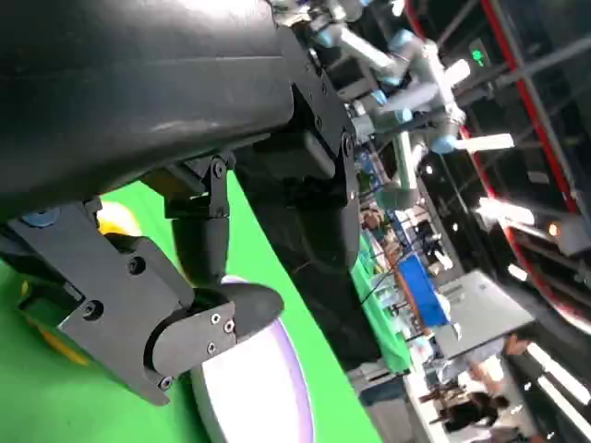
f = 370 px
Looking at this photo, would you say the point at (35, 341) is nearer to the camera than the point at (532, 285)? True or false?
Answer:
True
Are the camera and the point at (519, 59) separated by more than 7700 millimeters? True or false?
Answer:
False
From this vantage point, how far off is the point at (383, 329)?
Answer:
1115 millimeters
From the camera, how far is the point at (235, 223)?
Answer:
547 millimeters
Tell me the distance from the camera to the point at (384, 347).
Answer:
1115 millimeters
Say whether the point at (412, 305) is located less than 2000 millimeters from the camera that shot this. True or false?
Answer:
True
